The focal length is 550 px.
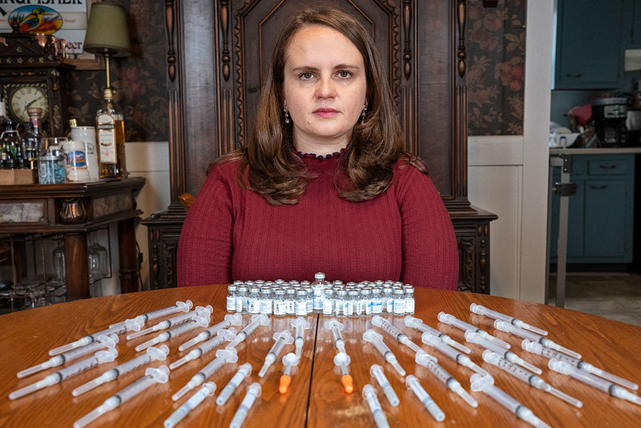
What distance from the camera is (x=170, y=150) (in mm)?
2483

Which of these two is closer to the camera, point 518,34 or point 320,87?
point 320,87

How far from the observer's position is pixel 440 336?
0.81m

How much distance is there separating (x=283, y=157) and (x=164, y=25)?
155 centimetres

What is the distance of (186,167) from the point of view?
2503 mm

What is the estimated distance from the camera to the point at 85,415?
0.59 meters

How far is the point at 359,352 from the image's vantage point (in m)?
0.78

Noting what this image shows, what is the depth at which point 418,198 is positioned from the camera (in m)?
1.49

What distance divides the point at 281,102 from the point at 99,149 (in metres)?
1.36

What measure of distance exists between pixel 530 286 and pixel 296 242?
74.4 inches

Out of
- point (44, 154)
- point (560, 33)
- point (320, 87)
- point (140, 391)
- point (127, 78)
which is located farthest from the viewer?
point (560, 33)

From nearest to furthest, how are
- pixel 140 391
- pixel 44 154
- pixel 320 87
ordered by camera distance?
pixel 140 391 < pixel 320 87 < pixel 44 154

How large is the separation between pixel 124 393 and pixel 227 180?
94 centimetres

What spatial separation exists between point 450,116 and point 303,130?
119cm

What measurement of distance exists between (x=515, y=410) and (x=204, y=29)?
2.24 m

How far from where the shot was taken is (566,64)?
4.83 m

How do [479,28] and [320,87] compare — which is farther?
[479,28]

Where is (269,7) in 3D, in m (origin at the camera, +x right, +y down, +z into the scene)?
(-0.22, -0.91, 2.43)

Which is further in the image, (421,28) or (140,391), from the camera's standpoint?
(421,28)

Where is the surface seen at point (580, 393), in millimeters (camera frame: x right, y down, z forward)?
(310, 214, 640)

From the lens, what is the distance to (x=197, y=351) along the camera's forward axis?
76 cm

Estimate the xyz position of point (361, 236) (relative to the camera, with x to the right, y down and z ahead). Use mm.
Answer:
(109, 59, 1426)

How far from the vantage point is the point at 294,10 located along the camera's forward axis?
244 centimetres
